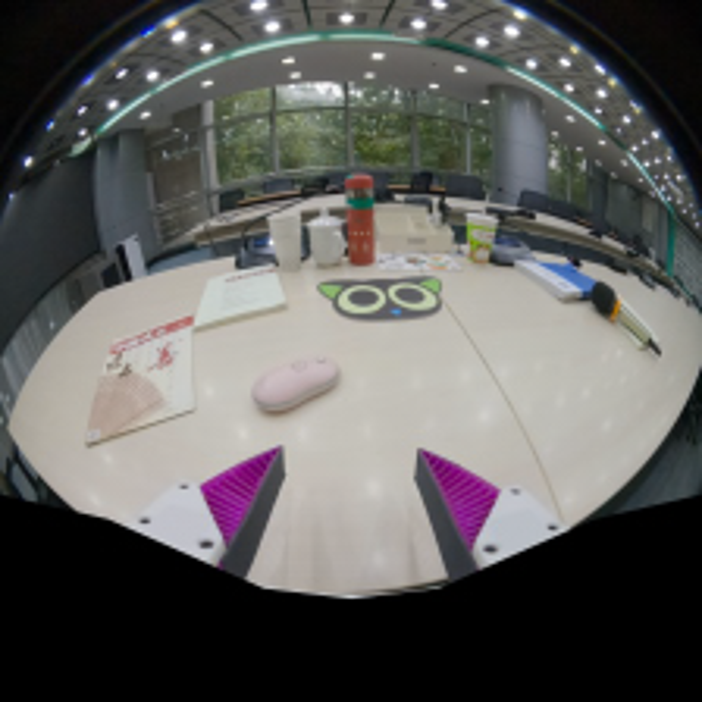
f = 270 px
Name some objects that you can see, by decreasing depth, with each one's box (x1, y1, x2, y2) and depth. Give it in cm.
black office chair: [219, 188, 244, 213]; 384.8 cm
black office chair: [445, 176, 486, 201]; 279.4 cm
black office chair: [517, 188, 552, 213]; 268.8 cm
black office chair: [411, 172, 432, 194]; 261.4 cm
black office chair: [301, 176, 329, 194]; 250.8 cm
beige box: [373, 204, 454, 254]; 72.8 cm
white teapot: [307, 207, 345, 266]; 58.8 cm
white cup: [266, 213, 301, 273]; 56.7 cm
red thermos bottle: [345, 176, 376, 266]; 53.8 cm
white notebook: [194, 266, 285, 329]; 53.5 cm
cat face mat: [317, 276, 442, 320]; 50.3 cm

